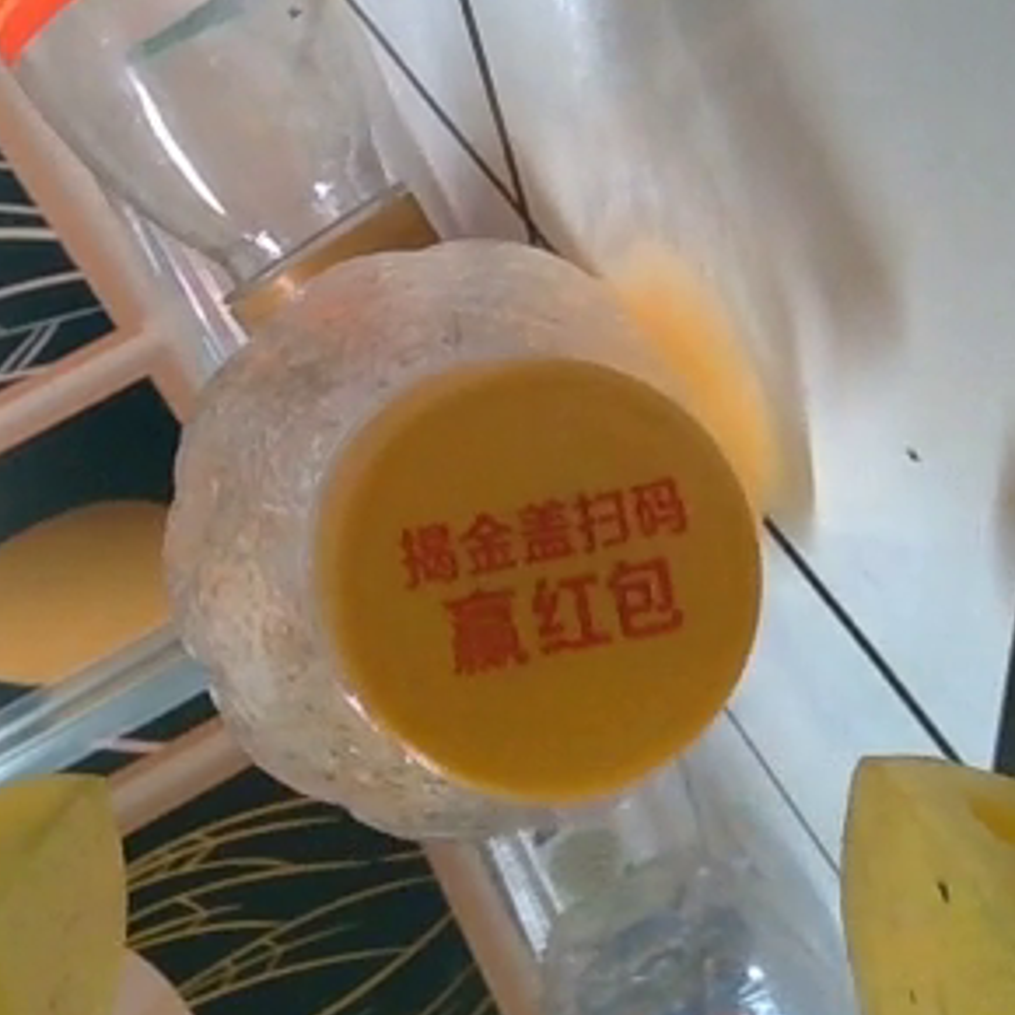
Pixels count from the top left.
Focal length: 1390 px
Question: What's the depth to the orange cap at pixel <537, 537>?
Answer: 4 in

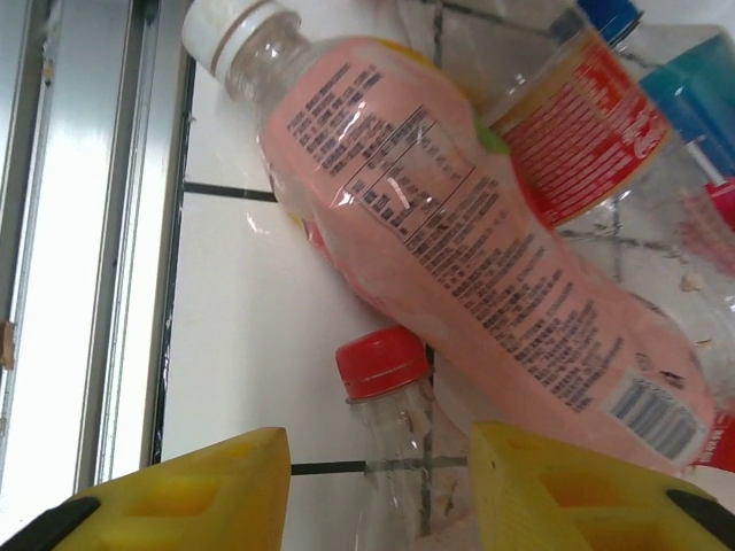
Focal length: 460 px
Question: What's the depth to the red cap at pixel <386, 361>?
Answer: 6 in

